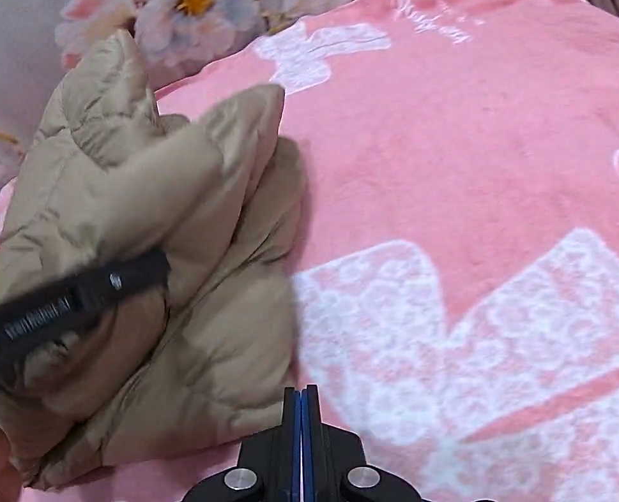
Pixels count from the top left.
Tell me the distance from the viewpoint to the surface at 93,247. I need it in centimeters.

Roughly 16.7 cm.

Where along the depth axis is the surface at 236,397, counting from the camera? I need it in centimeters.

Roughly 19.3 cm.

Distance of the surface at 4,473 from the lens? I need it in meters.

Roughly 0.099 m.

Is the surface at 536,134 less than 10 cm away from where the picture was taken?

No.

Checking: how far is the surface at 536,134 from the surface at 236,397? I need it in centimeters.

Roughly 30.7 cm.

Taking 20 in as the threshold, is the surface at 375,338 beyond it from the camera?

No.

